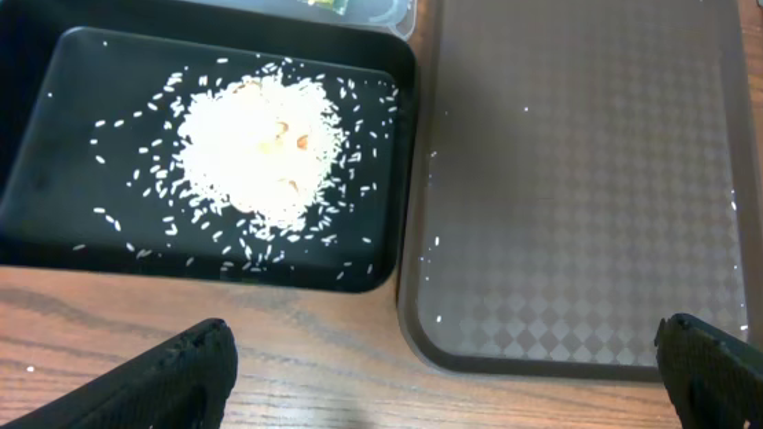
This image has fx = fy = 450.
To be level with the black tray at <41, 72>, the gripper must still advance 24 cm.
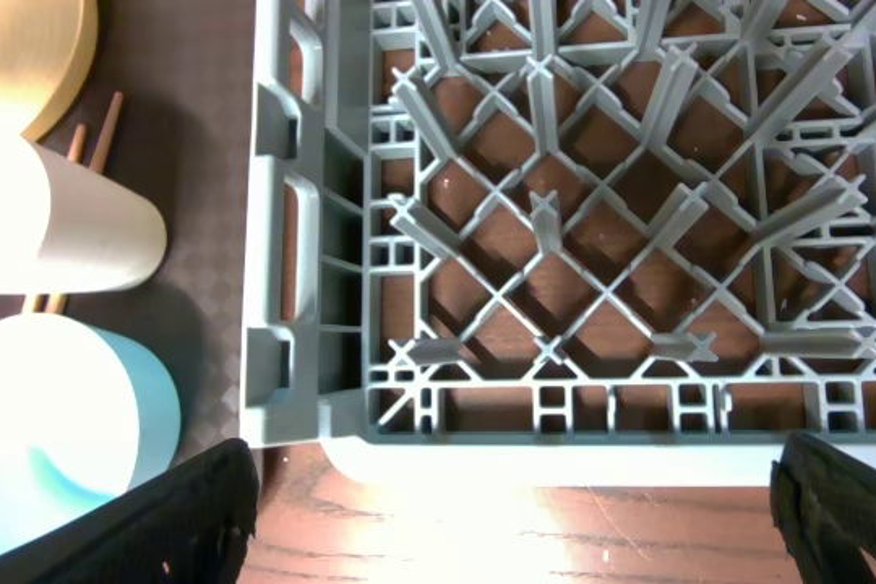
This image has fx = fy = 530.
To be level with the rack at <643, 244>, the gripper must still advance 19 cm.
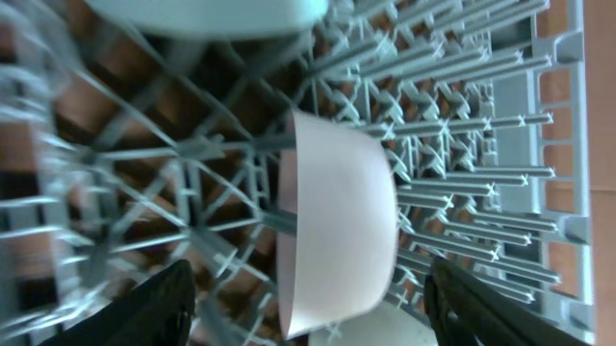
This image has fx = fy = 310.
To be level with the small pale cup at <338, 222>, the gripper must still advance 4 cm.
